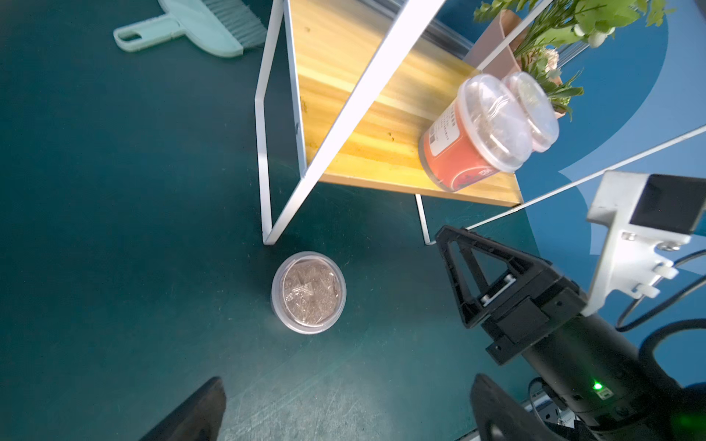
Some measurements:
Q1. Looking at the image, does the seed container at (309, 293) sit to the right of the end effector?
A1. no

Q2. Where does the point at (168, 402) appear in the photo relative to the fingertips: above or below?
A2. below

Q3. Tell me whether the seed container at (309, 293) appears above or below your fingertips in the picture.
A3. above

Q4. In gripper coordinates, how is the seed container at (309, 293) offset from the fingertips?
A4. left by 39 mm, then down by 70 mm, then forward by 135 mm

